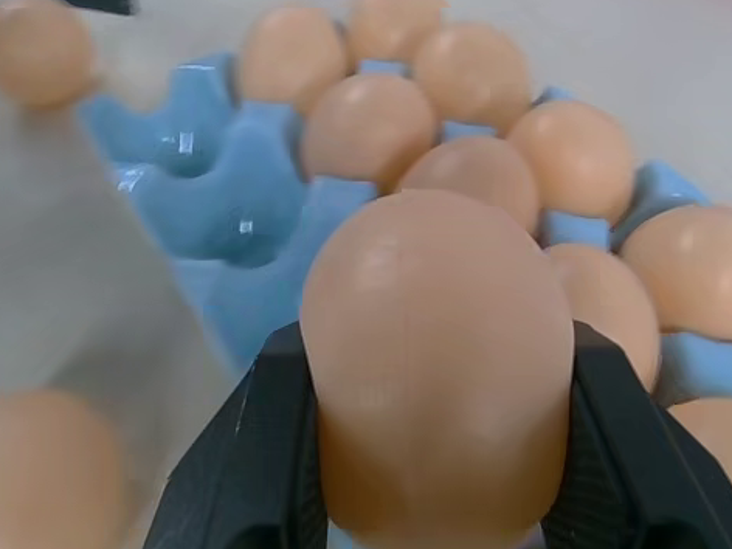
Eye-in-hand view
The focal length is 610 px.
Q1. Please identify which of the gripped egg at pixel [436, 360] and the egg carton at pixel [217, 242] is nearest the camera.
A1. the gripped egg

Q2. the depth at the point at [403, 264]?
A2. ~7.2 centimetres

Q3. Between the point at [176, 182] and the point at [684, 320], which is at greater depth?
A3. the point at [176, 182]

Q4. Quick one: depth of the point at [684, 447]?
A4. ~6.2 centimetres

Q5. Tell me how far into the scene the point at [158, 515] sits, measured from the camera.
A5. ~6.1 centimetres

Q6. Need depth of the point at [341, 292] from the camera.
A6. ~7.4 centimetres

